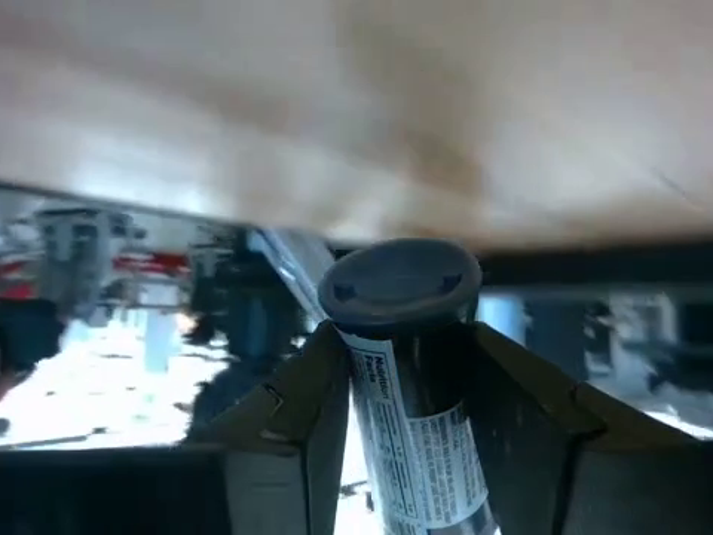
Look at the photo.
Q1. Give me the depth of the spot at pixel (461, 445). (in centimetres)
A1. 9.5

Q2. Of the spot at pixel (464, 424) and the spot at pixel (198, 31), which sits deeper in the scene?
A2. spot at pixel (464, 424)

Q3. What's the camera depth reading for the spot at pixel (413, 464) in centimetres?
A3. 9.6

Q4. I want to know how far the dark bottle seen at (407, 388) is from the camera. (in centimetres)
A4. 9.1

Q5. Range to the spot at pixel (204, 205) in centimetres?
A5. 17.4

